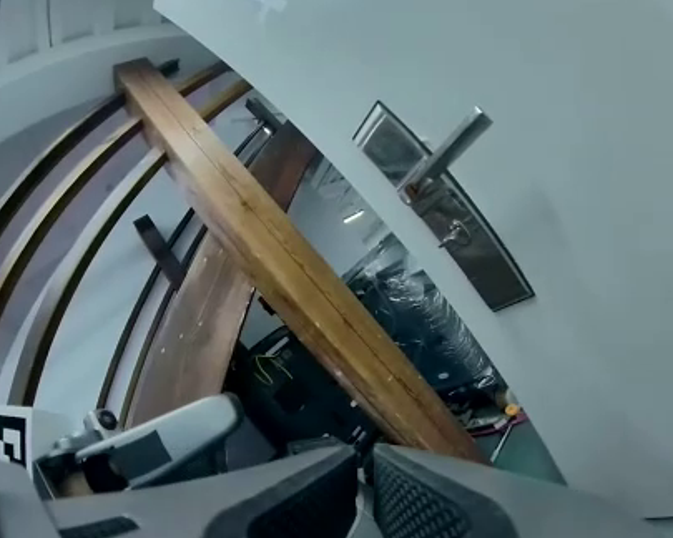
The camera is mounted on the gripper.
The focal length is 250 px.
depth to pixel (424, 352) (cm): 105.9
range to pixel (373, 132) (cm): 34.7
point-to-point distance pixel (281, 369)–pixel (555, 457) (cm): 104.6
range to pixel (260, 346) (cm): 115.7
